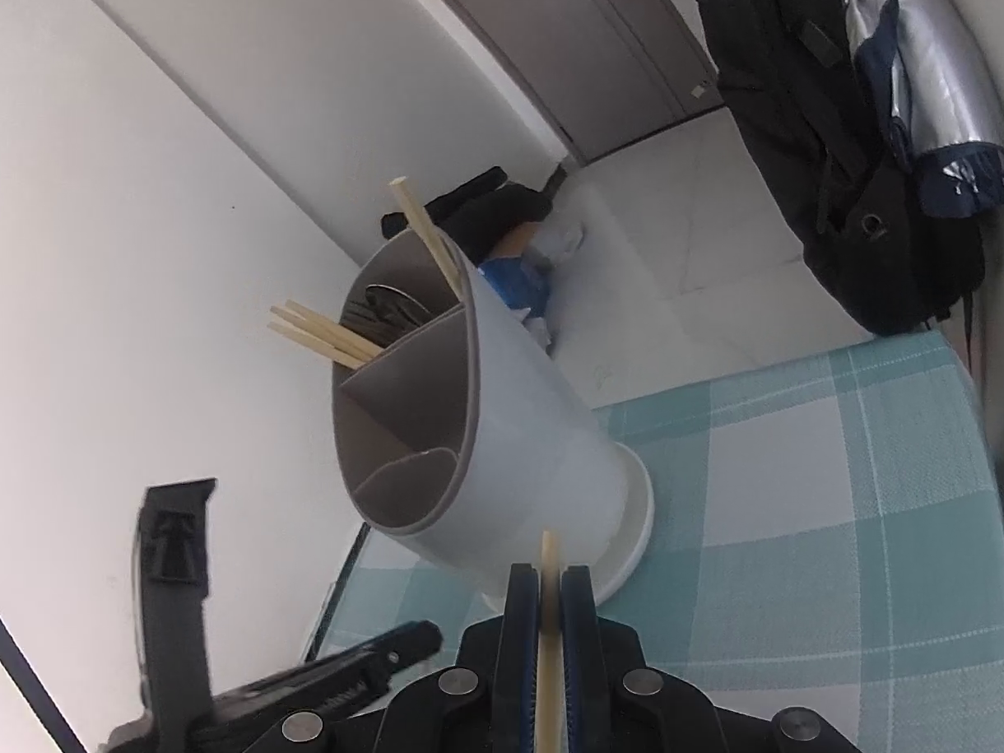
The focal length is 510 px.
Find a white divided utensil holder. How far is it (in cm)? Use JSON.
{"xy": [466, 446], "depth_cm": 17.6}
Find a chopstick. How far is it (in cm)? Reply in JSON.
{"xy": [416, 212], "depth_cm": 15.8}
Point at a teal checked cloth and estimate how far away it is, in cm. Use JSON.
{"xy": [827, 561], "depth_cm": 18.8}
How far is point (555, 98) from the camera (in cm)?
203.2
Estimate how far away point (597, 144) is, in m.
2.21
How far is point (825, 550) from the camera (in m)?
0.19
